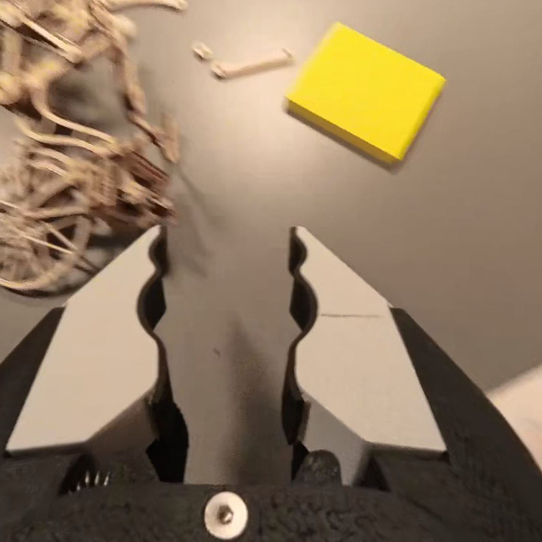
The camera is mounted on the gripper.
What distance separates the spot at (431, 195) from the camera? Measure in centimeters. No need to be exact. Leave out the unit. 23
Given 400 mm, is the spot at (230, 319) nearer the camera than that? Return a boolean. True
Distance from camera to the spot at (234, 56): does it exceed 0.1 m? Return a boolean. True
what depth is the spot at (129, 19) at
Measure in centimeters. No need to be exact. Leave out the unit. 24
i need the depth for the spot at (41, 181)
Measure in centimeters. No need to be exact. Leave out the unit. 18
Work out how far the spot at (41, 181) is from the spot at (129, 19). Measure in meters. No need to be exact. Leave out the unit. 0.14
